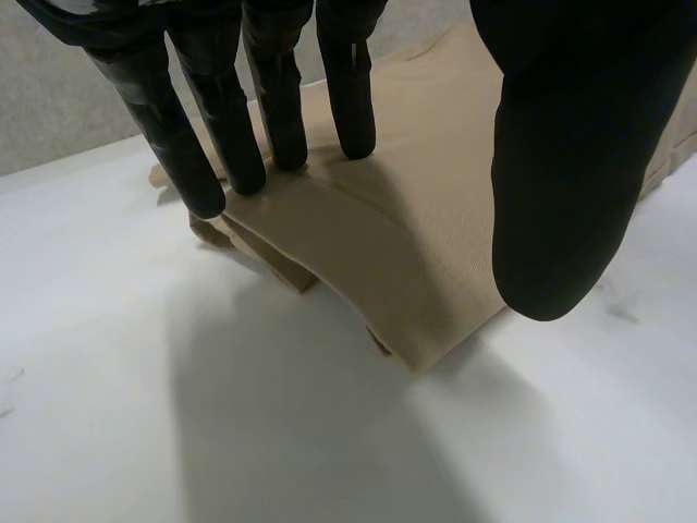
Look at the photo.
Query: Estimate depth: point (484,432). Give it in centimetres.
Result: Somewhere near 23.1 centimeters.
Query: Point (429,507) — depth (centimetres)?
Result: 20.7 centimeters.
Query: Let me know the depth of point (29,159). Give it in centimetres.
Result: It's roughly 62.6 centimeters from the lens.
Query: Camera-to-point (77,268) range (centimetres)?
Result: It's about 40.3 centimeters away.
Query: In terms of distance from the camera, by what margin does point (426,16) exceed point (110,125) (centimetres)?
Result: It's 10.7 centimeters farther away.
